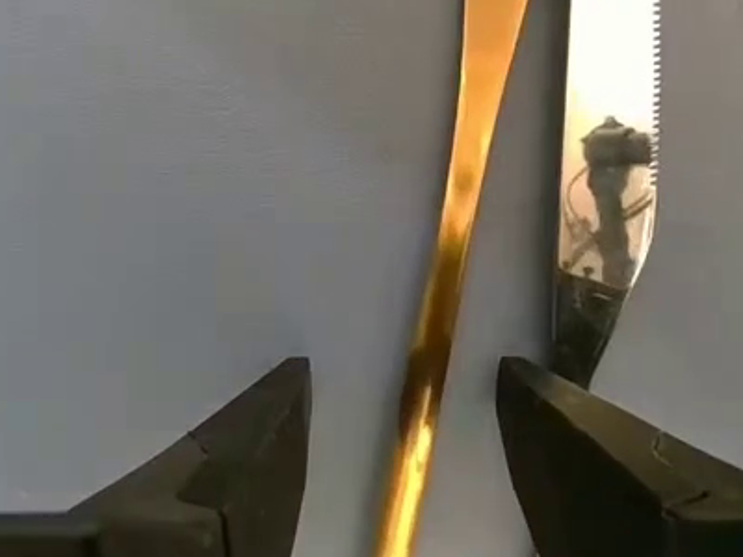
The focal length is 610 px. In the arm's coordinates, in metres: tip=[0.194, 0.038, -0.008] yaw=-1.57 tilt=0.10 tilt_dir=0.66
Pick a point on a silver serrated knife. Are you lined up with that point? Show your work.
Silver serrated knife: at (606, 162)
Spot straight below the gripper: (417, 390)
Gap right in the image: about 0.029 m
Gap up in the image: about 0.041 m
Image right, in the arm's axes = (cos(yaw), sin(yaw)) = (cos(-1.57), sin(-1.57)) = (0.001, -1.000)
Image up, in the arm's axes = (-sin(yaw), cos(yaw)) = (1.000, 0.001)
Move = gap right * image right + gap up * image up = 0.029 * (0.001, -1.000) + 0.041 * (1.000, 0.001) = (0.041, -0.029) m
Target = tip + move = (0.194, 0.038) + (0.041, -0.029) = (0.235, 0.009) m
Distance to move = sqrt(0.041^2 + (-0.029)^2) = 0.050 m
Lined up (within 0.02 m)? 0.050 >= 0.02, so no
